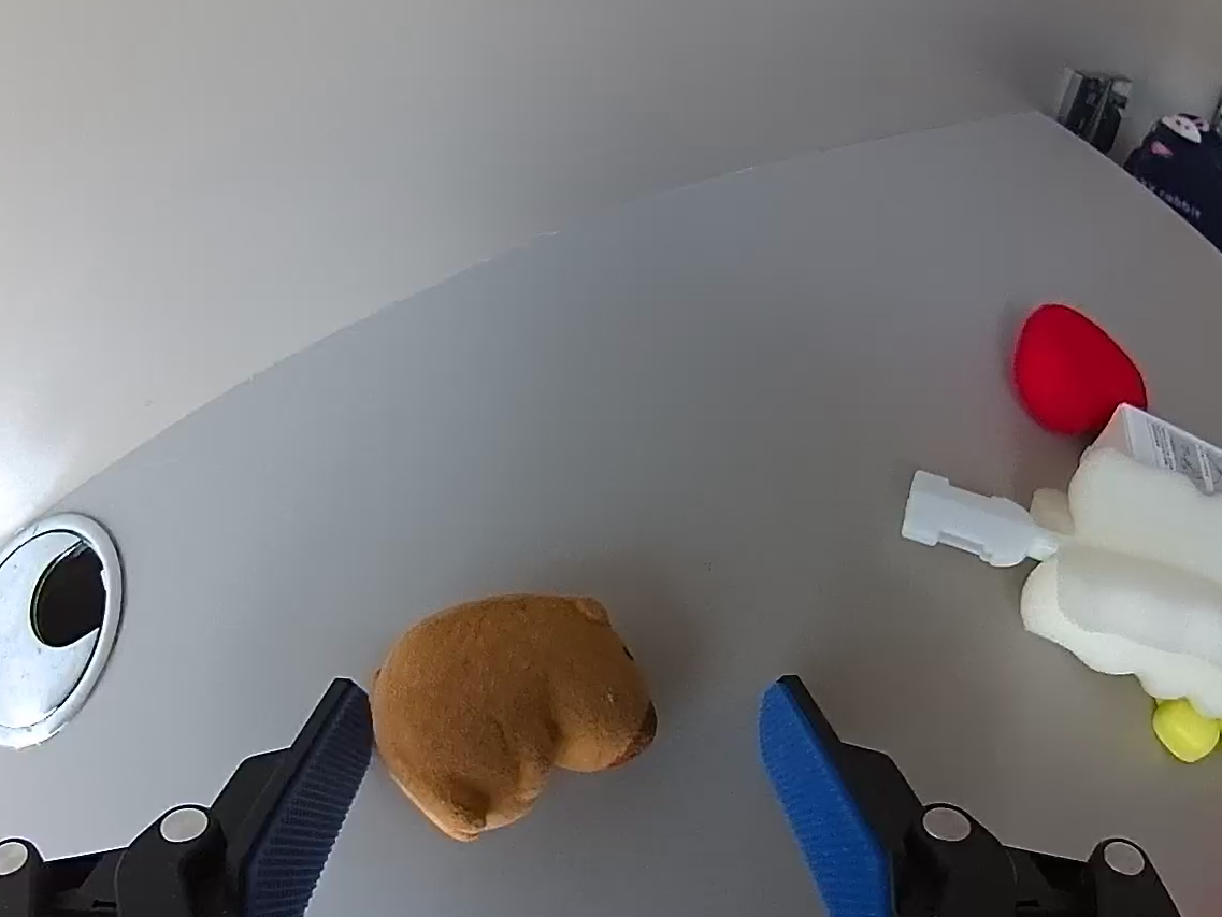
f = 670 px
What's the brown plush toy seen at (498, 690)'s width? 4.1 centimeters
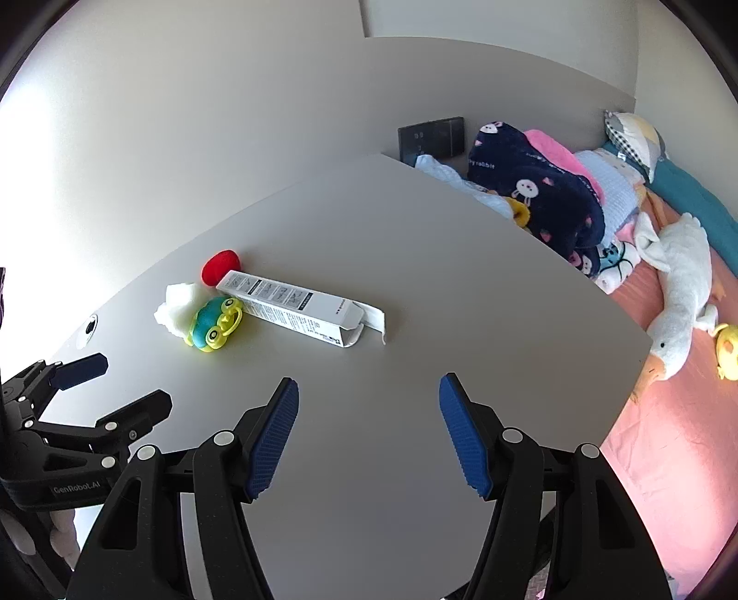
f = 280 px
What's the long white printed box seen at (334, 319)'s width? 3.6 centimeters
